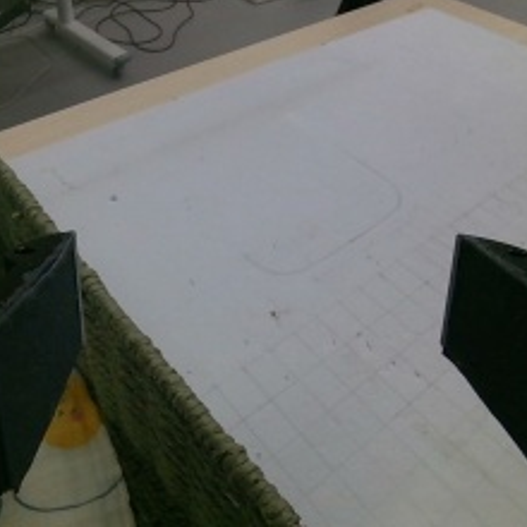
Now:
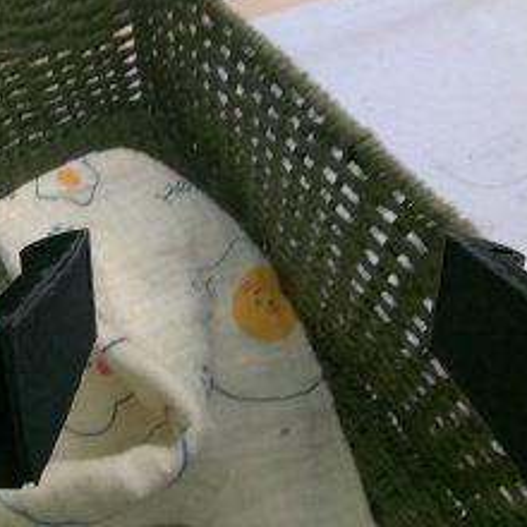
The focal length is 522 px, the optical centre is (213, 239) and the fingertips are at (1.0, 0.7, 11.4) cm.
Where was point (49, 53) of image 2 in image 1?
out of view
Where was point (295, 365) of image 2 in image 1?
[96, 468]
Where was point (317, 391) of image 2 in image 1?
[114, 492]
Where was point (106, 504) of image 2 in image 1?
out of view
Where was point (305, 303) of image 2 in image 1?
[108, 405]
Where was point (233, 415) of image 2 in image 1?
out of view
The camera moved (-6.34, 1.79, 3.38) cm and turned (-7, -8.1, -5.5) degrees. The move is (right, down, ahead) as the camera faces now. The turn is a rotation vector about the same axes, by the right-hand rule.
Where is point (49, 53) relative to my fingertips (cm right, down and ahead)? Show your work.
Match in image 1: out of view, so can't triangulate
Depth by eye ≈ 28.6 cm
Right of the camera = (x - centre x) × depth / focal length = (49 - 213) × 28.6 / 522 = -9.0 cm
Down from the camera = (y - centre y) × depth / focal length = (53 - 239) × 28.6 / 522 = -10.2 cm
From the fingertips = (right, down, depth) - fingertips = (-9.0, -10.2, 28.6) - (1.0, 0.7, 11.4) = (-10.0, -10.9, 17.2) cm
If I closed now, would that point be between the fingertips? no
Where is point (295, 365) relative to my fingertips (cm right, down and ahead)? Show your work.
Match in image 1: (96, 468)
Lens distortion: small
Corrected for the turn = (96, 468) rotated by (7, 8.1, 5.5) degrees = (158, 383)
Shift in x = 158 - 295 = -137 px
Pixels from centre = 158 - 213 = -55 px
Depth = (focal length × move right - pixels from centre × move ahead) / shift = (522 × (-6.34) - (-55) × 3.38) / (-137) = (-3309.48 - (-185.9)) / (-137) = -3123.58 / (-137) = 22.8 cm
Right of the camera = (x - centre x) × depth / focal length = (295 - 213) × 22.8 / 522 = 3.6 cm
Down from the camera = (y - centre y) × depth / focal length = (365 - 239) × 22.8 / 522 = 5.5 cm
From the fingertips = (right, down, depth) - fingertips = (3.6, 5.5, 22.8) - (1.0, 0.7, 11.4) = (2.6, 4.8, 11.4) cm
If I closed now, would that point be between the fingertips? no
